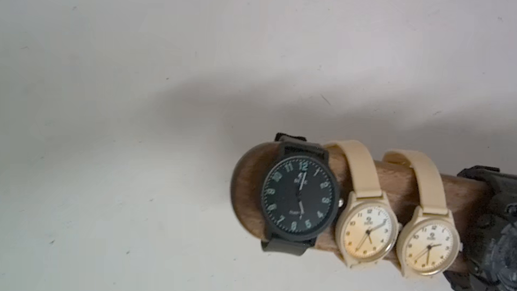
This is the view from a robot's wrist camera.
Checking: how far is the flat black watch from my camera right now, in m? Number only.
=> 0.177
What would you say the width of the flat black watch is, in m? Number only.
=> 0.040
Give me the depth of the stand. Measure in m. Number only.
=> 0.191
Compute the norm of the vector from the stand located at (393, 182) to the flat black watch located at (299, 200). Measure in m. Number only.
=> 0.053
